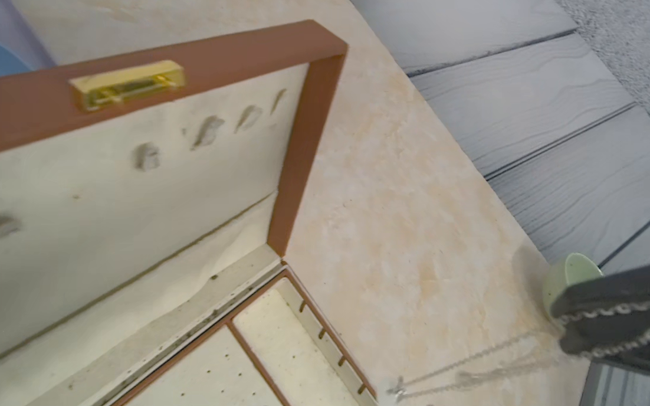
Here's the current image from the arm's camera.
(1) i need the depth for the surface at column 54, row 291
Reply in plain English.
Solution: Maybe 16.6 centimetres.
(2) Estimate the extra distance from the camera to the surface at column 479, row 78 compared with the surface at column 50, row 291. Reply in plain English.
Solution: 47.9 centimetres, approximately.
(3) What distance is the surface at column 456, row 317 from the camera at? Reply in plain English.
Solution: It's about 46.7 centimetres away.
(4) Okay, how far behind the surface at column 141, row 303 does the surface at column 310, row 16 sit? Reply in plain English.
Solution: Close to 37.0 centimetres.
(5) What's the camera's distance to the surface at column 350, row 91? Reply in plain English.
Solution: Close to 55.6 centimetres.
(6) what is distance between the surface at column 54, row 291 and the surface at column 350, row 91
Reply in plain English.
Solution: Looks like 45.4 centimetres.
